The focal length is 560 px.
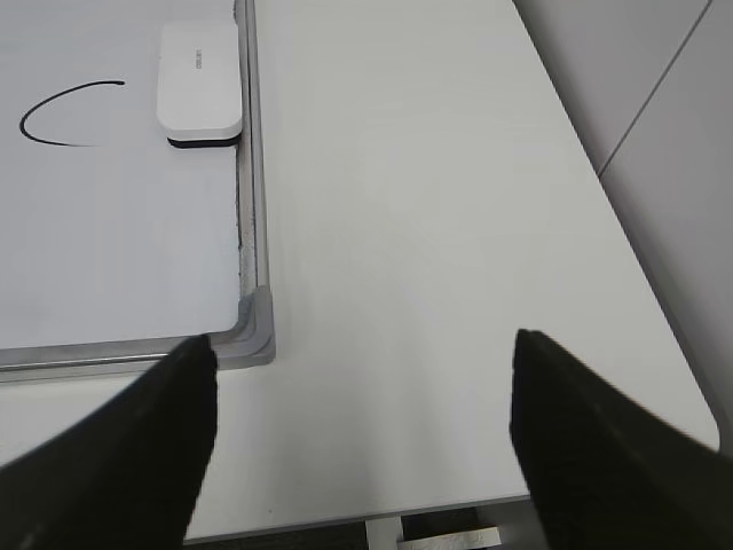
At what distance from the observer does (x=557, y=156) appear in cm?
46.3

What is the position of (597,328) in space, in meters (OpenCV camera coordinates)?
(0.150, 0.049, 0.371)

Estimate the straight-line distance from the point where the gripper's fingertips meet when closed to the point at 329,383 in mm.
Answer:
218

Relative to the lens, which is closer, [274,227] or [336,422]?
[336,422]

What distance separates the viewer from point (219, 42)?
1.496ft

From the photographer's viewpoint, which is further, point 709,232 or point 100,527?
point 709,232

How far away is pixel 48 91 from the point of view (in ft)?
1.444

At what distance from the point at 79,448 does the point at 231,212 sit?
320mm

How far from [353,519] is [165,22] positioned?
0.439 meters

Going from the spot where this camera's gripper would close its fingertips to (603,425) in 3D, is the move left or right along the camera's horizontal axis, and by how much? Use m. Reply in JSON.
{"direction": "right", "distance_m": 0.036}

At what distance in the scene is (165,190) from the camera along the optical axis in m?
0.393

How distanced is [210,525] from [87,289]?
0.518 ft

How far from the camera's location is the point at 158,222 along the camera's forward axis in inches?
14.81

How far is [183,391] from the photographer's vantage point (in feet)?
0.317

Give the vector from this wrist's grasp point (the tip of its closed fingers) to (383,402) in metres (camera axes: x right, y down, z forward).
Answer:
(0.009, 0.061, 0.207)

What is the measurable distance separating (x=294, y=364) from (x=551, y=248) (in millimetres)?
202

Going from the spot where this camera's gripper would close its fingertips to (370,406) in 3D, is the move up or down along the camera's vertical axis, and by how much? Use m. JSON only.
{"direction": "down", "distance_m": 0.063}

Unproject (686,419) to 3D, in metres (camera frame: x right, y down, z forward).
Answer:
(0.190, 0.099, 0.339)

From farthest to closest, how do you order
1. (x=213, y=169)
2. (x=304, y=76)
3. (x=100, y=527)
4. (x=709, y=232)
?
(x=304, y=76), (x=213, y=169), (x=709, y=232), (x=100, y=527)

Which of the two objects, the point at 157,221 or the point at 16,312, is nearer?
the point at 16,312

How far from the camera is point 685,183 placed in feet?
1.220

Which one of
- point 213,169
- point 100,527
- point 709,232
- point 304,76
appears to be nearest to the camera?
point 100,527

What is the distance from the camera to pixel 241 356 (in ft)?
1.055

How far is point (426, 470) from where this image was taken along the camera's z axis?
30.8cm

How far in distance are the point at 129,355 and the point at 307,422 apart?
105 mm

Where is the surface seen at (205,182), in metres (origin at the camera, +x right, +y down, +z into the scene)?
(-0.116, -0.051, 0.400)

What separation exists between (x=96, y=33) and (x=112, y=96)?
85 mm
